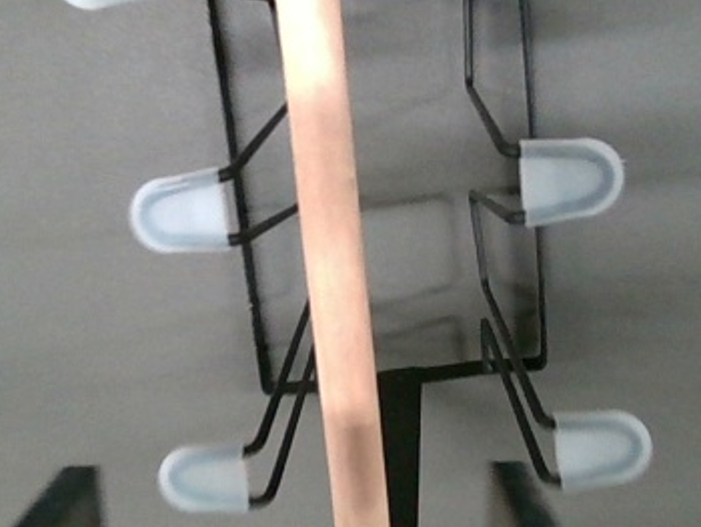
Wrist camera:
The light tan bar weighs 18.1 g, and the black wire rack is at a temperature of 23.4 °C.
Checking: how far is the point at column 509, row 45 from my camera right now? 32.5 centimetres.
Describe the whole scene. A black wire rack with pale, rounded caps on its bent prongs is seen against a plain grey surface. A long, light tan bar runs from the top of the view to the bottom, in front of part of the rack. Blurry dark gripper fingers show at the lower left and lower right.
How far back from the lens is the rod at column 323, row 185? 16.6 centimetres.
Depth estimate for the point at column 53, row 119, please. 35.0 centimetres.
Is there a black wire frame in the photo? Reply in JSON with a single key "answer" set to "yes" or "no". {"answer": "yes"}
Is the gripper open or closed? It is open.
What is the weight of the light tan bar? The light tan bar weighs 18.1 g.
